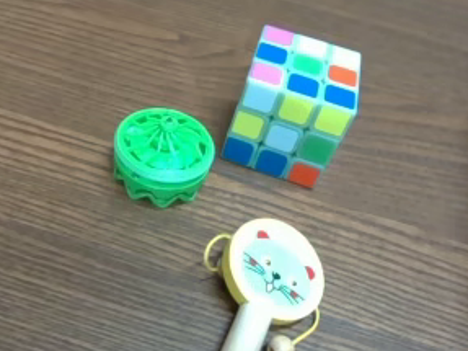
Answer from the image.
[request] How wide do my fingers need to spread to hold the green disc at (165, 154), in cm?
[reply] Around 5.1 centimeters
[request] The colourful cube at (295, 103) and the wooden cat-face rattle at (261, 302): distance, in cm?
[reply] Around 10.0 centimeters
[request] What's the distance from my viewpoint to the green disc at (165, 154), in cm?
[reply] Around 26.5 centimeters
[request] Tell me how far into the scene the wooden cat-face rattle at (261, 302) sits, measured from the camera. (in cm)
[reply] Around 23.0 centimeters
